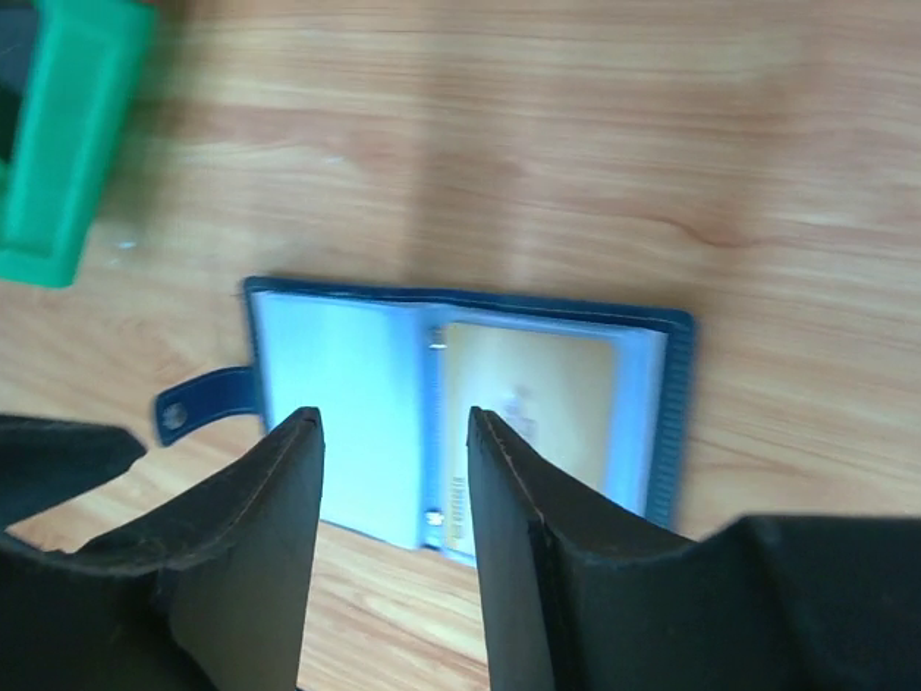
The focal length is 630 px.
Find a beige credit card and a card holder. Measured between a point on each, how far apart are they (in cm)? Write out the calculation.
Beige credit card: pixel (531, 374), depth ≈ 19.8 cm
Card holder: pixel (389, 355), depth ≈ 21.8 cm
Difference in the image plane ≈ 4.5 cm
Depth difference = 21.8 - 19.8 = 2.0 cm
Total distance = √(difference in the image plane² + depth difference²) = √(4.5² + 2.0²) = 4.9 cm
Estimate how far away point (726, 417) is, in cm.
18.2
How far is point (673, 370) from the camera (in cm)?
18.1
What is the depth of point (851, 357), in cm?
16.3
